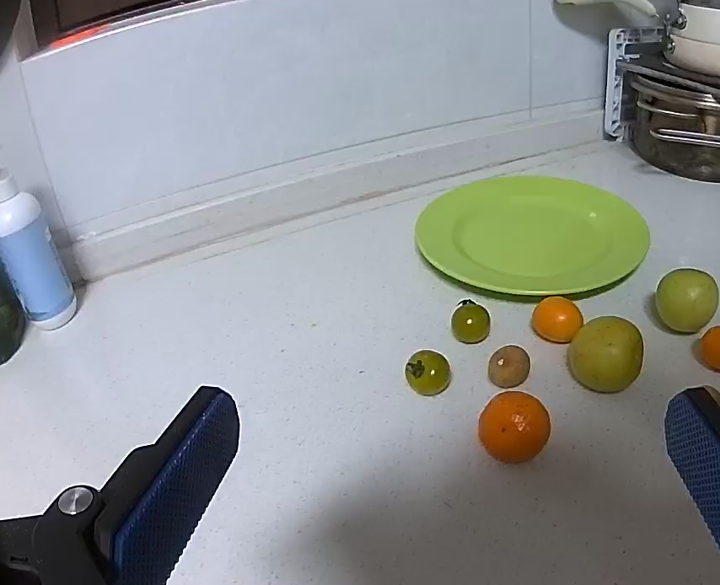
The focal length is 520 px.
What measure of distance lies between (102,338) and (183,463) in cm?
40.7

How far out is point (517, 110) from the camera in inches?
24.11

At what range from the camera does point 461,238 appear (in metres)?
0.48

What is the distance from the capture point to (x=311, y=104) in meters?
0.53

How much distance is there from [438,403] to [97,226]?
40.9cm

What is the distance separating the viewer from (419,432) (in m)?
0.31

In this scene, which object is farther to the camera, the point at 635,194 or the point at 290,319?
the point at 635,194

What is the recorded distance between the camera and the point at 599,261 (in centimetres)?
40.7

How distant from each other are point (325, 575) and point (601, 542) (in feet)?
0.47

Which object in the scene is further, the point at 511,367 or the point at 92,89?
the point at 92,89

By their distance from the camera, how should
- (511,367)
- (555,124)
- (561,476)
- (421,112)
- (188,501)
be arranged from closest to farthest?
(188,501), (561,476), (511,367), (421,112), (555,124)

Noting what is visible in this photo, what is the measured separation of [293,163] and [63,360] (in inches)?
12.51

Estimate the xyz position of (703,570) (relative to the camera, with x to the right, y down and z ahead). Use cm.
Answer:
(16.3, 14.8, 19.1)

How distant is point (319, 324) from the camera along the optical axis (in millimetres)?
415

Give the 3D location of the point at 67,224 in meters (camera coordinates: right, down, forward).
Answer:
(-0.323, -0.064, 0.498)

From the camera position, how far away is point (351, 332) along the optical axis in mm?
399

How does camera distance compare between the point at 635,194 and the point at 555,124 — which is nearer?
the point at 635,194

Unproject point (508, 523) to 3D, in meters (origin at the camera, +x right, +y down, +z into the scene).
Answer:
(0.073, 0.124, 0.246)

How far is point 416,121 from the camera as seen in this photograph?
22.71 inches

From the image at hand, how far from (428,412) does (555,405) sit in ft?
0.27

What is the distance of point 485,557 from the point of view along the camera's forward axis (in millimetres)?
234

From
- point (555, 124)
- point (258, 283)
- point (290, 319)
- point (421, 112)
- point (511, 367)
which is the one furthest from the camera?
point (555, 124)

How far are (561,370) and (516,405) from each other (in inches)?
3.10
